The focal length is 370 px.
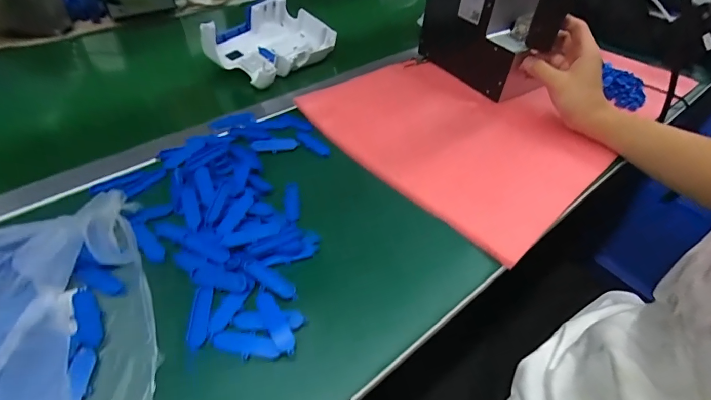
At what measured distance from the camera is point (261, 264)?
33.0 centimetres

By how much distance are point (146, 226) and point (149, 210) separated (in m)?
0.018

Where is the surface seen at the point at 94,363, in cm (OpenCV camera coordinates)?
(-19.4, 12.1, 27.3)

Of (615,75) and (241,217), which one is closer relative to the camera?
(241,217)

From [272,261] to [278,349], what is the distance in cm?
8.1

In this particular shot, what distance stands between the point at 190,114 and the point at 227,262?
0.802 m

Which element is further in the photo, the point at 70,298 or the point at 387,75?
the point at 387,75

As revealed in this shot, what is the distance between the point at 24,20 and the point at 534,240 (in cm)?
89.5

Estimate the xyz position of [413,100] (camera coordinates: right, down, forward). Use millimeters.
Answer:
(83, -141, 521)

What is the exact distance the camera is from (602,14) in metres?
0.840

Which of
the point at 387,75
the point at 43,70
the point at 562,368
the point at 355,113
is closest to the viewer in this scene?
the point at 562,368

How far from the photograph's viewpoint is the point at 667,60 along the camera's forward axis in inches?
25.12

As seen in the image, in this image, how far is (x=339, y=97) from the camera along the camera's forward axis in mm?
514

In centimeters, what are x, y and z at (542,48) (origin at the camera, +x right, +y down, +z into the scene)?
(23.6, -19.1, 46.6)

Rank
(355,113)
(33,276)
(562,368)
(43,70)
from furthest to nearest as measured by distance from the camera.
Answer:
(43,70) → (355,113) → (562,368) → (33,276)

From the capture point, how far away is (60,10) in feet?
2.380

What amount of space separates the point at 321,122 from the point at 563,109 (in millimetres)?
304

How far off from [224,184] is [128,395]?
0.206 m

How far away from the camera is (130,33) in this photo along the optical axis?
73.2cm

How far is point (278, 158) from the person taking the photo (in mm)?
442

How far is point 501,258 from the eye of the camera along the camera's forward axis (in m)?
0.353

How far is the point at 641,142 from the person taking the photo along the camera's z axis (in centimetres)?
42.3

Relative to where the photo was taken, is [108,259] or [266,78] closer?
[108,259]
